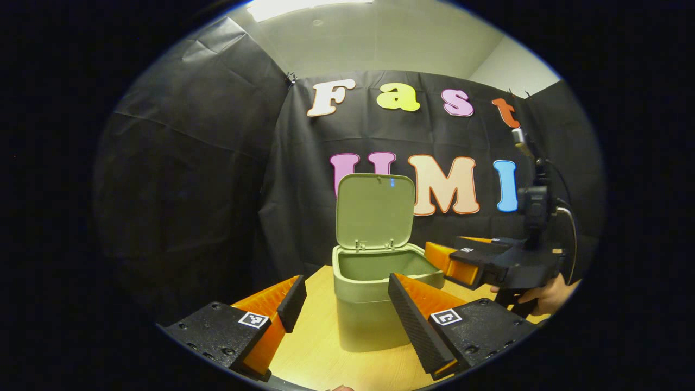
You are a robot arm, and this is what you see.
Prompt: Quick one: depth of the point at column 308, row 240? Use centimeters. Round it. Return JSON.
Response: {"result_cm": 87}

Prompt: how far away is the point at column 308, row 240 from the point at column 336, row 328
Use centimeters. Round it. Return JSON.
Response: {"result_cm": 56}

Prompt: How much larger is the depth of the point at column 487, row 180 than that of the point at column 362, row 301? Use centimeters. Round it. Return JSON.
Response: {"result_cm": 41}

